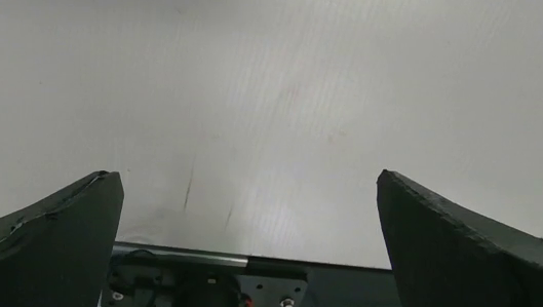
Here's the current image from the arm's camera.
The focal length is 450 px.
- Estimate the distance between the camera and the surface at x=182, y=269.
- About 44 centimeters from the camera.
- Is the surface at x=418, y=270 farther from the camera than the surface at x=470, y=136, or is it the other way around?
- The surface at x=470, y=136 sits farther back.
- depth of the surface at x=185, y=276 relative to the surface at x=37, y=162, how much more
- By about 7 centimeters.
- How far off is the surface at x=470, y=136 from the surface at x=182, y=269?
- I'd say 29 centimeters.
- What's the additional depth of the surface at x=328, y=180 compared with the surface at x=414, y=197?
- 29 centimeters, approximately.
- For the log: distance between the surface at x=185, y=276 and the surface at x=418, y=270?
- Looks like 35 centimeters.
